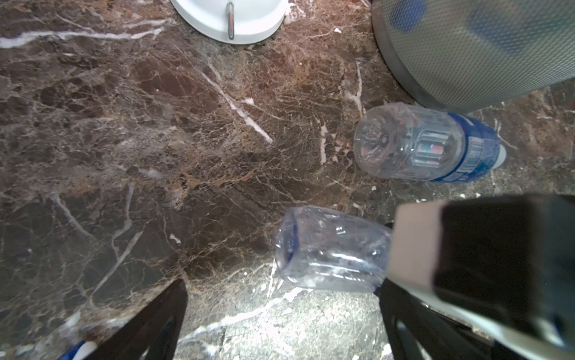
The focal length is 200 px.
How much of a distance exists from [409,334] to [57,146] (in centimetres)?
23.1

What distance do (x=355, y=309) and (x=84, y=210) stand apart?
229 millimetres

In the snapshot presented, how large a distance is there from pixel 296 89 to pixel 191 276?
0.182 meters

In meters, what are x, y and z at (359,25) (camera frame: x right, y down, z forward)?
(0.096, -0.170, 0.249)

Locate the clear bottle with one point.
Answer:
[333,250]

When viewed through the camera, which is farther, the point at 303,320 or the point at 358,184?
the point at 358,184

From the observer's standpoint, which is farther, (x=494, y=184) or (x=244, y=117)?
(x=494, y=184)

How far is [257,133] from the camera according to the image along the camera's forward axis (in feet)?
0.611

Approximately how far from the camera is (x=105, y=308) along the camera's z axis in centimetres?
13.4

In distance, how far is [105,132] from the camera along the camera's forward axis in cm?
15.2

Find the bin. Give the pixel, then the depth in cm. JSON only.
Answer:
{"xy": [467, 46], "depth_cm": 18.6}

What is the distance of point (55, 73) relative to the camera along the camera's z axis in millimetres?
149

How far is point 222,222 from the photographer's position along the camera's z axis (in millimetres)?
165

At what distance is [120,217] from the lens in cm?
14.5

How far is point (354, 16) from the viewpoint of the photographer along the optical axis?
24.9cm

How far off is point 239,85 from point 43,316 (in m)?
0.203

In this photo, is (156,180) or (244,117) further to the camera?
(244,117)

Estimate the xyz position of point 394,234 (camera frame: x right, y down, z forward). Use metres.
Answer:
(0.043, 0.022, 0.077)

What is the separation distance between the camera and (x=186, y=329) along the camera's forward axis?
5.70 inches
